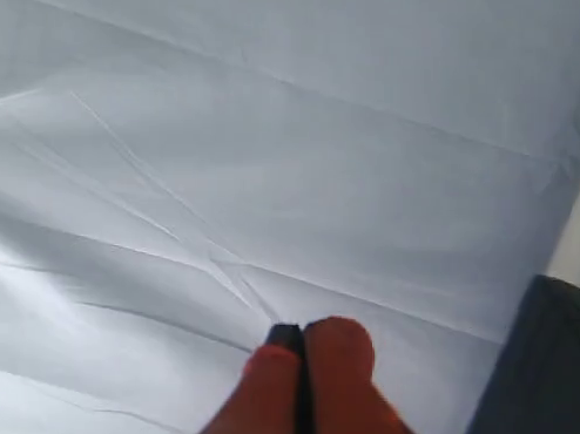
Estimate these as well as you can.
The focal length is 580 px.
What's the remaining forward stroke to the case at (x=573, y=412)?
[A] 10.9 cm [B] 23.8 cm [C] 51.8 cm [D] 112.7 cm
[B] 23.8 cm
